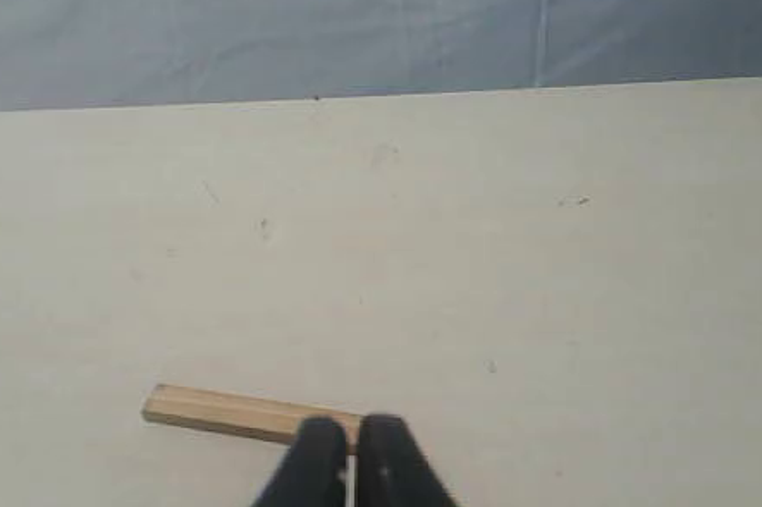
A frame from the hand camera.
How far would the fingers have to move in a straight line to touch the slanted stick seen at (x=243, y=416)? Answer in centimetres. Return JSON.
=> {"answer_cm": 27.2}
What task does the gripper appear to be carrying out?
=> The gripper appears to be picking up or putting down a wooden stick.
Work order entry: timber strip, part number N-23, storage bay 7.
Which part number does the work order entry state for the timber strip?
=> N-23
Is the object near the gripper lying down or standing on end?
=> It is lying down.
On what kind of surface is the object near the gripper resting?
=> A pale, flat surface with small marks
